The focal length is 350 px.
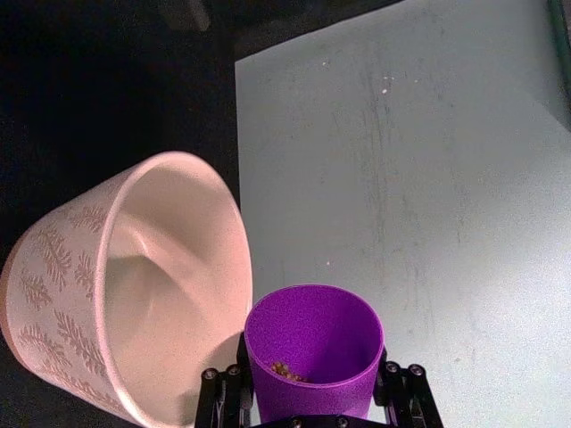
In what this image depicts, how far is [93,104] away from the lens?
223 millimetres

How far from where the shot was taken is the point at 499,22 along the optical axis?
642 mm

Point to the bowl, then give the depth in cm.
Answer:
(62,267), 13.2 cm

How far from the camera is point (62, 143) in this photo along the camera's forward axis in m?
0.199

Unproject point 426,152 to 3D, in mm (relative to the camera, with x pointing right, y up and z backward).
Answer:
(264, 115, -651)

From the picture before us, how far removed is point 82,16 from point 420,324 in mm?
629

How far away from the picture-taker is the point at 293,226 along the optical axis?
71.2cm

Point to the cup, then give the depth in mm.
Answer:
[313, 348], 159 mm

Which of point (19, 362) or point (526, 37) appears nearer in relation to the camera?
point (19, 362)

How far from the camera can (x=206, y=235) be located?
23.1cm

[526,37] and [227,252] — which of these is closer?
[227,252]

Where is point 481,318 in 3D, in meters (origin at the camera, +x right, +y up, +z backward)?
(0.333, -0.177, -0.590)

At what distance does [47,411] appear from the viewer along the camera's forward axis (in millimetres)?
178

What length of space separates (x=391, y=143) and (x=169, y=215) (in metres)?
0.550

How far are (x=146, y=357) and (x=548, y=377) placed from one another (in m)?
0.632

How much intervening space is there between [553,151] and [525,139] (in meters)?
0.046

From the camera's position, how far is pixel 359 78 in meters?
0.708

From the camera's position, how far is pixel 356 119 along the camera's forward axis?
699 mm
